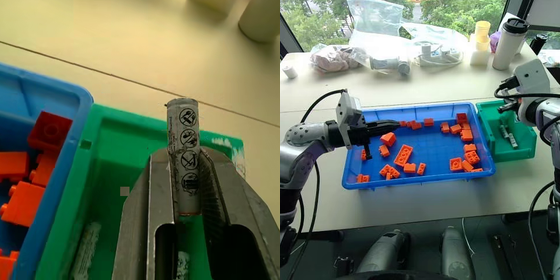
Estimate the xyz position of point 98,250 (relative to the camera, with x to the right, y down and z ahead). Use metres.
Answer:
(-0.032, 0.086, 0.180)

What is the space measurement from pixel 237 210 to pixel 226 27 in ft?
1.29

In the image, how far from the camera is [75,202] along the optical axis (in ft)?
0.43

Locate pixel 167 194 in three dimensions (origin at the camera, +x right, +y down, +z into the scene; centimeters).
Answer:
(0.8, 1.5, 6.6)

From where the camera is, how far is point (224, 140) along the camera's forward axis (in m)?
0.18

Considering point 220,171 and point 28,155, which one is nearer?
point 220,171

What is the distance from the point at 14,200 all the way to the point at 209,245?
152 millimetres

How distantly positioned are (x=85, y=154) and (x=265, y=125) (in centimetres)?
25.1

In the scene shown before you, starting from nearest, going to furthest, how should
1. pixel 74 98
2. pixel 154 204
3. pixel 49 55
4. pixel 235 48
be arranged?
pixel 154 204, pixel 74 98, pixel 49 55, pixel 235 48

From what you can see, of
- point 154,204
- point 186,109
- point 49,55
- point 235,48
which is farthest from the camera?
point 235,48

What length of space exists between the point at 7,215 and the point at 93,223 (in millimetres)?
61

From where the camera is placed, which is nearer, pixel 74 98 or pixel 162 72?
pixel 74 98

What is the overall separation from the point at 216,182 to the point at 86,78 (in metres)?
0.23

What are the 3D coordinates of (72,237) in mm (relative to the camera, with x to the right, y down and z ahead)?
(-39, 56, 134)

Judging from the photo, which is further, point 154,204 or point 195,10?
point 195,10

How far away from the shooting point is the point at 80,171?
13.9 cm

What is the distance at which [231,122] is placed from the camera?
286 mm

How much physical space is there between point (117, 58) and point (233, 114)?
16.3cm

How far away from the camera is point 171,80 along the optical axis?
0.971 feet

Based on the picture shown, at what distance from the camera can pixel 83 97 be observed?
0.17m

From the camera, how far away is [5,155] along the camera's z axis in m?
0.18

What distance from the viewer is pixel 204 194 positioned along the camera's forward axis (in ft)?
0.27

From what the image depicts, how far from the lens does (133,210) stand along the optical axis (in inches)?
2.54
